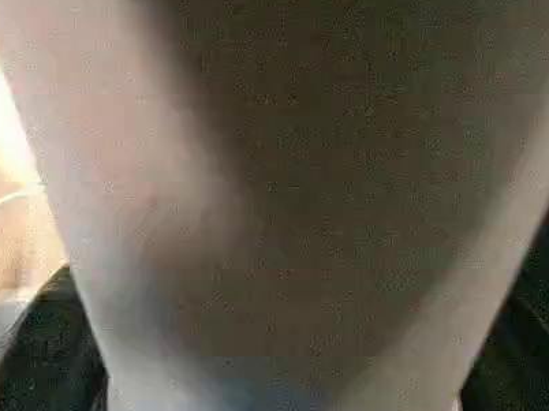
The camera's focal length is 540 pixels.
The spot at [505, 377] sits 7 centimetres from the camera.
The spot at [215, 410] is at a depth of 6 centimetres.
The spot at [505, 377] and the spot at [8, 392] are 6 centimetres apart.
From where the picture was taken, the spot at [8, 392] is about 6 centimetres away.
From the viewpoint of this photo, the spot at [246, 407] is 6 centimetres away.
